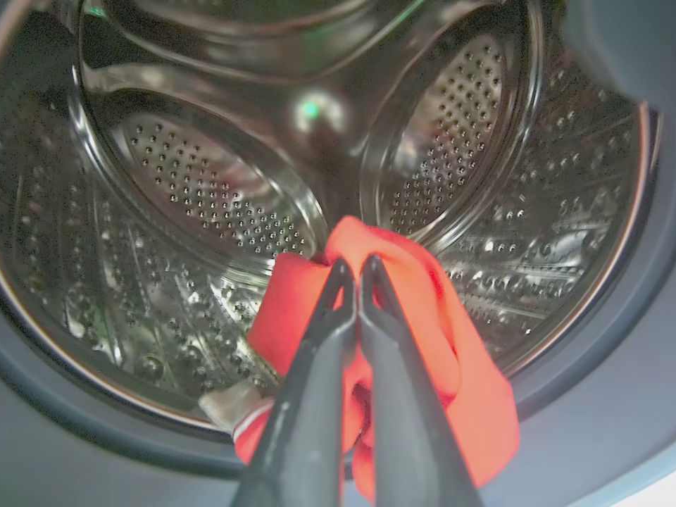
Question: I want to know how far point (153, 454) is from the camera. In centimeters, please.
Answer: 21.3

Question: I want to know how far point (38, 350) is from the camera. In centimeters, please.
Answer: 16.6

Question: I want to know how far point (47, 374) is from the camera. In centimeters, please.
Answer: 17.0

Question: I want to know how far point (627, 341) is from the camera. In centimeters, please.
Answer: 18.1

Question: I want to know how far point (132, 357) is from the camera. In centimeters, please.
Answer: 23.3

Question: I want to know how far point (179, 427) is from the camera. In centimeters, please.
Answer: 23.1

